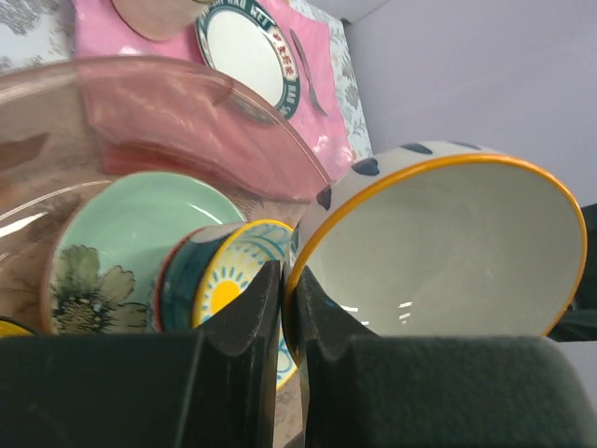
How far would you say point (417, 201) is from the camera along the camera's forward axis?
0.154 meters

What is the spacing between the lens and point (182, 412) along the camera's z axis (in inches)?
1.35

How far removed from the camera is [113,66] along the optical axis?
209mm

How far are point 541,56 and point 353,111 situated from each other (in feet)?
1.138

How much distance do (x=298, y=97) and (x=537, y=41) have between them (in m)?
0.450

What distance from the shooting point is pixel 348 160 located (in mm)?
673

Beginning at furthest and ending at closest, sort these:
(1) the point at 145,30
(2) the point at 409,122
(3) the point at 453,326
(2) the point at 409,122 → (1) the point at 145,30 → (3) the point at 453,326

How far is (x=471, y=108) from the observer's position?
0.721 meters

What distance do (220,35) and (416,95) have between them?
1.526 ft

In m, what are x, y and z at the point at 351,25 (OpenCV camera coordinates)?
(0.142, -0.476, 0.857)

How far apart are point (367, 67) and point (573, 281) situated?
0.810 m

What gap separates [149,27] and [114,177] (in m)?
0.175

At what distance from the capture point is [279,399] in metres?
0.472

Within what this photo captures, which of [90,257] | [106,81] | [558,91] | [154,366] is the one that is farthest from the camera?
[558,91]

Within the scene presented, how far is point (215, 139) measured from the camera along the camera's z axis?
1.349 feet

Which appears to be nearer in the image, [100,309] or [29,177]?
[100,309]

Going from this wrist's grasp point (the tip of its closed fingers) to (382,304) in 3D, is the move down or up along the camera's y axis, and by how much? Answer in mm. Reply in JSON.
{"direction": "down", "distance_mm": 19}

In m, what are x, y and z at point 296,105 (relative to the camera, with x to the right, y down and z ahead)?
(0.008, -0.191, 0.576)

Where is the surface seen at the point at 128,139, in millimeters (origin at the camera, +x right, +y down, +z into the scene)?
(-143, -77, 319)

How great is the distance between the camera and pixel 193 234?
0.263 metres

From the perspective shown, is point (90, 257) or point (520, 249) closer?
point (520, 249)

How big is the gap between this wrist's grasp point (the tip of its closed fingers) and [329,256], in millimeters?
22

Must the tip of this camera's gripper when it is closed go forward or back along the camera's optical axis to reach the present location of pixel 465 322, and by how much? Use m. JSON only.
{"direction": "forward", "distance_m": 0.018}

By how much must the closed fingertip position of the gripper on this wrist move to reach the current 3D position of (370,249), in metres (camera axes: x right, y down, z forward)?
(0.037, -0.008, 0.015)

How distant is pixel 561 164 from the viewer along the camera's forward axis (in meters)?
0.645

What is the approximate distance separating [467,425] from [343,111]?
0.762 metres

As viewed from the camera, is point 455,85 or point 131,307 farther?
point 455,85
